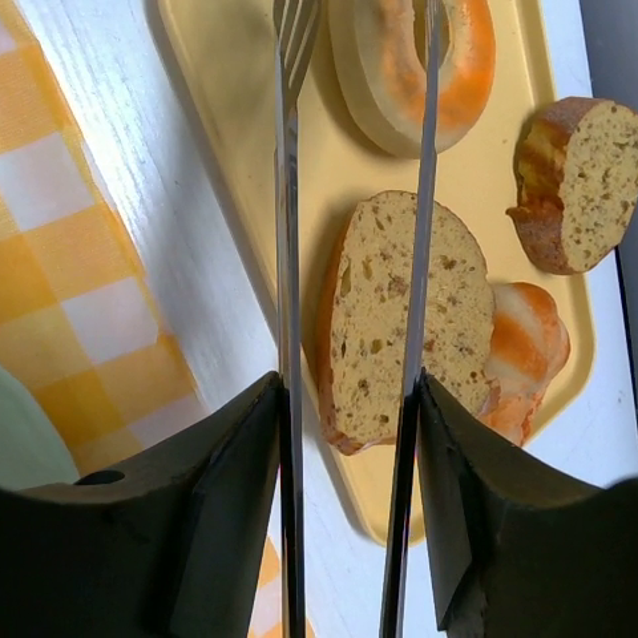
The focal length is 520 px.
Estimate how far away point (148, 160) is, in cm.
19.6
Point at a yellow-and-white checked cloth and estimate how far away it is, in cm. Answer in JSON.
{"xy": [47, 293], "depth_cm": 17.4}
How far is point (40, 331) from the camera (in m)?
0.175
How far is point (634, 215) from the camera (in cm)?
41.8
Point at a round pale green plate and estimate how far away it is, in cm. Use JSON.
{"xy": [3, 441], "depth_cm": 17.0}
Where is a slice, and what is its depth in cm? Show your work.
Position in the image: (581, 158)
Edges: (557, 273), (594, 99)
Span in pixels = √((594 − 557)² + (273 − 99)²) = 178 px
Physical span ≈ 10.4 cm
Distance = focal length × physical span / span in pixels = 520 × 10.4 / 178 = 30.4 cm
